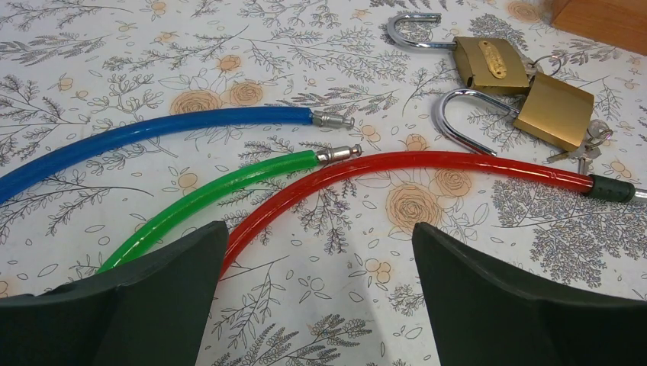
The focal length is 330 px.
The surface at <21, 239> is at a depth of 19.8 centimeters.
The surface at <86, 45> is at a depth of 28.1 centimeters.
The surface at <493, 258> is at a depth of 10.0 centimeters.
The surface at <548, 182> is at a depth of 24.2 centimeters.
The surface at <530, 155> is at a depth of 25.8 centimeters.
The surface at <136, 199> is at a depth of 21.6 centimeters.
